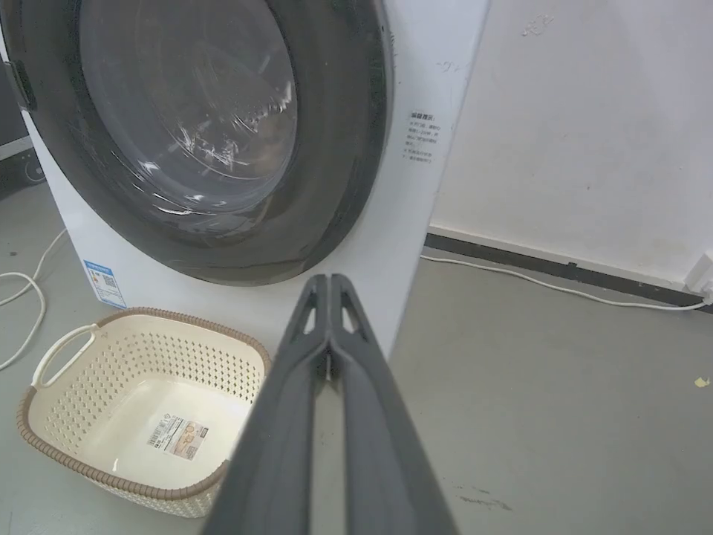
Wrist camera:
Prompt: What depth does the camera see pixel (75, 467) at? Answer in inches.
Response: ~14.2 in

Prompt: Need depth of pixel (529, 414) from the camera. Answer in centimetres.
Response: ~68.4 cm

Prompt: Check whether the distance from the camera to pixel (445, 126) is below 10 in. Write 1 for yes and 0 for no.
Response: 0

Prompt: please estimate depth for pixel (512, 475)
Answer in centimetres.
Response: ~59.3 cm

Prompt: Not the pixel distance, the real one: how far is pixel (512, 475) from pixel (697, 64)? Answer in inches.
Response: ~32.0 in

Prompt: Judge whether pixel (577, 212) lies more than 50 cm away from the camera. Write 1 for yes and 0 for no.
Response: 1

